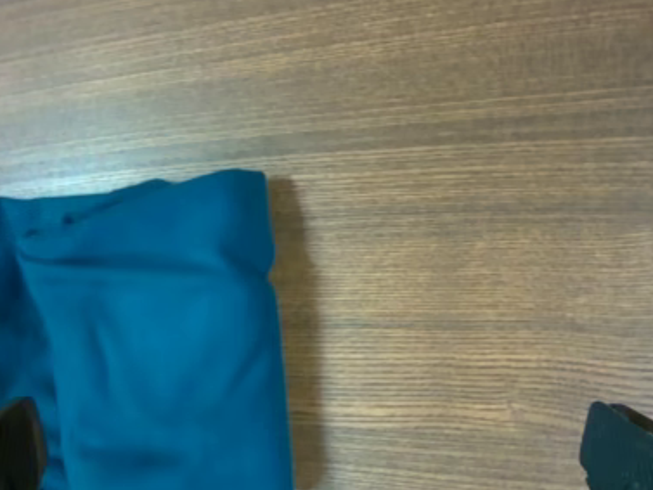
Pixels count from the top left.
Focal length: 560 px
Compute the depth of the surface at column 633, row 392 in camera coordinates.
27.0 cm.
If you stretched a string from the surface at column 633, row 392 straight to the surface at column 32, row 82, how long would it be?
41.3 cm.
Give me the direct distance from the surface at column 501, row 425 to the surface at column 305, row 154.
17.9 cm.
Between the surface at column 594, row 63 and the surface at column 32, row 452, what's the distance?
30.5 cm.
